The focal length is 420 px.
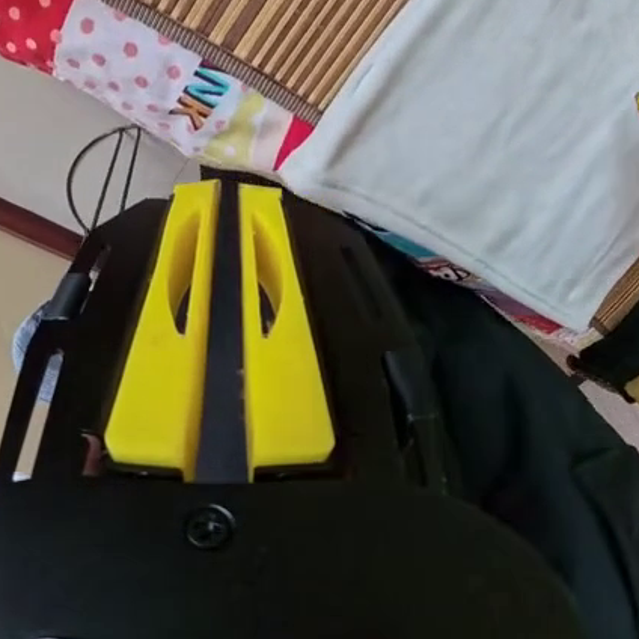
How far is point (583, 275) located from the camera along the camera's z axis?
0.535m

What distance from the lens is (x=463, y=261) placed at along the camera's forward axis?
43.1cm

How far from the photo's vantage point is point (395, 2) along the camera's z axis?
231 mm

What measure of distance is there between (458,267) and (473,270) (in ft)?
0.075

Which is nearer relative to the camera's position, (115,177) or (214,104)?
(214,104)

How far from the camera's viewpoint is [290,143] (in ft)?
0.955

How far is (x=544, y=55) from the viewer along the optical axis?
285 millimetres

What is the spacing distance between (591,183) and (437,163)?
8.94 inches

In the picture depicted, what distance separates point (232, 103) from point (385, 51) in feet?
0.364

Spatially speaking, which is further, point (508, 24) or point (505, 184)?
point (505, 184)

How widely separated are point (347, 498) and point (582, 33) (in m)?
0.407

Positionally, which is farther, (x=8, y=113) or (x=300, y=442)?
(x=8, y=113)

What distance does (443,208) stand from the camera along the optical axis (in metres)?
0.366

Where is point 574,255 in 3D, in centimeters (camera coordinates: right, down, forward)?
(32.5, -6.0, 49.5)

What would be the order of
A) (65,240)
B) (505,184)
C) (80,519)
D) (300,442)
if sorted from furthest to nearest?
(65,240)
(505,184)
(300,442)
(80,519)

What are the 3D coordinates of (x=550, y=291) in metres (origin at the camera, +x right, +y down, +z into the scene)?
(0.303, -0.020, 0.528)

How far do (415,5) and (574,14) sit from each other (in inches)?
6.39

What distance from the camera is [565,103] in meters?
0.330

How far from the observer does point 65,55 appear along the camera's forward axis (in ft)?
0.684

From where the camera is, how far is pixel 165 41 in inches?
8.39

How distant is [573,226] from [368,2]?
1.195 ft

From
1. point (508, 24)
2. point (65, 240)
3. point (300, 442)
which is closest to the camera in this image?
point (300, 442)

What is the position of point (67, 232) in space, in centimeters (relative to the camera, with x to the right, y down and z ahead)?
(-77.2, -23.6, 113.3)
